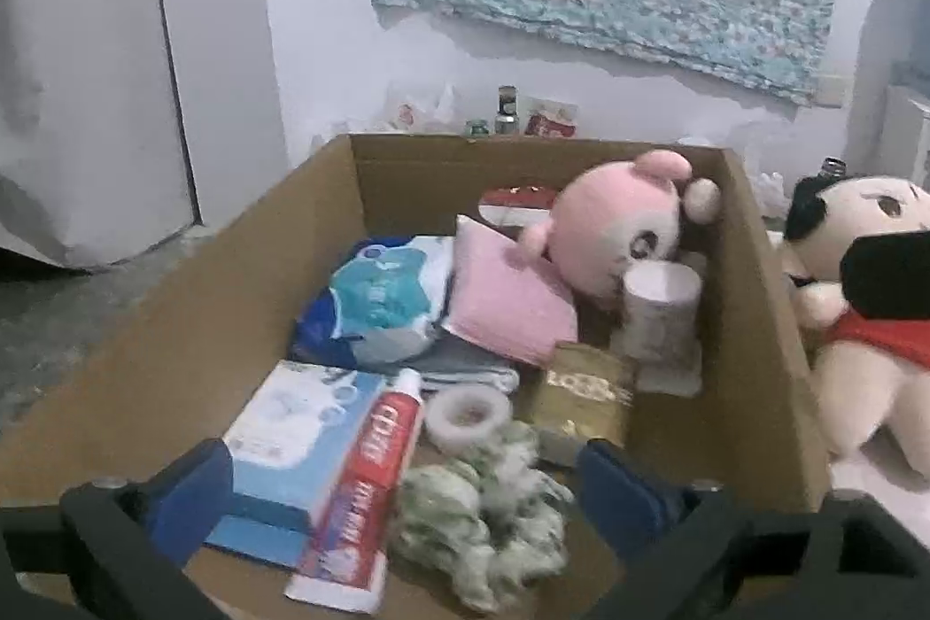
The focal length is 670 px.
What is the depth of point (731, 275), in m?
0.34
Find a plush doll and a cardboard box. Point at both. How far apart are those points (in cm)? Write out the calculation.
Plush doll: pixel (618, 216), depth ~ 39.5 cm
Cardboard box: pixel (200, 344), depth ~ 33.9 cm
Gap in the image plane ~ 24.9 cm
Depth gap = 39.5 - 33.9 = 5.6 cm
Straight-line distance = sqrt(gap in the image plane**2 + depth gap**2) = sqrt(24.9**2 + 5.6**2) = 25.5 cm
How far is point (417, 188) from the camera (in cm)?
50.0
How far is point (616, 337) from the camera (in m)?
0.44
